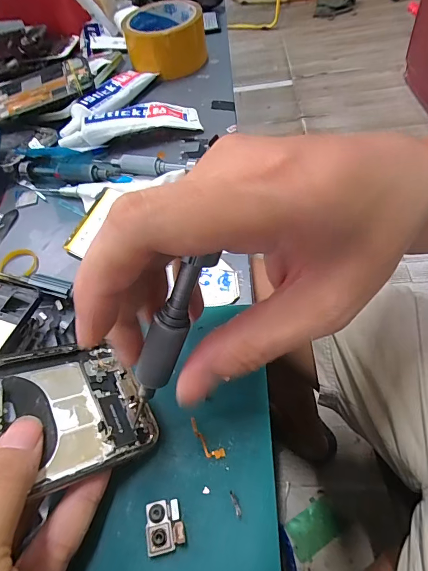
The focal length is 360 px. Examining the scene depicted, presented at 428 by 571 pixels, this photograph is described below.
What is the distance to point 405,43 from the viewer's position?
186.9 centimetres

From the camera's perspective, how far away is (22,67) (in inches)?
17.32

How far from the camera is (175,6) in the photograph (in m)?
0.442

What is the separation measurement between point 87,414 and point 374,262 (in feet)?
0.491

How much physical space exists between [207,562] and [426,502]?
33.2 centimetres

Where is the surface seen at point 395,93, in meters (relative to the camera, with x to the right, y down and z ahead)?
(0.811, -0.857, 1.617)

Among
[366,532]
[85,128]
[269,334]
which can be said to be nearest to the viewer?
[269,334]

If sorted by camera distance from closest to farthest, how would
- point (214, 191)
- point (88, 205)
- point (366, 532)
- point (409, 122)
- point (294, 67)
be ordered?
point (214, 191), point (88, 205), point (366, 532), point (409, 122), point (294, 67)

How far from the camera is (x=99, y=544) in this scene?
0.160 meters

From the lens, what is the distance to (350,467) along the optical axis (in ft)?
2.702

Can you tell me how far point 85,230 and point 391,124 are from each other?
1603mm

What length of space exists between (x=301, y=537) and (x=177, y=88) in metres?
0.841

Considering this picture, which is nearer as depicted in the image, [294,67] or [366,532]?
[366,532]

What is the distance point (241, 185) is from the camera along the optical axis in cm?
11.4

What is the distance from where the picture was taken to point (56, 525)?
147mm

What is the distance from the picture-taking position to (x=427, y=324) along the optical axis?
1.467 feet

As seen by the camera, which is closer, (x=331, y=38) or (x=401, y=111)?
(x=401, y=111)

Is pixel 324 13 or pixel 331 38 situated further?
pixel 324 13

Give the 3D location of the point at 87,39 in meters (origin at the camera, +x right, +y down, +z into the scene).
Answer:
(-0.173, -0.336, 0.496)

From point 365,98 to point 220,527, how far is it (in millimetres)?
1882

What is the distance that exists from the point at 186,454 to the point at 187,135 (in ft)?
0.955

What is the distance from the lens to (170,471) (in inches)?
6.86

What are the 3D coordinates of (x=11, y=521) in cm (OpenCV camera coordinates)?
(-6.7, 7.7, 11.9)
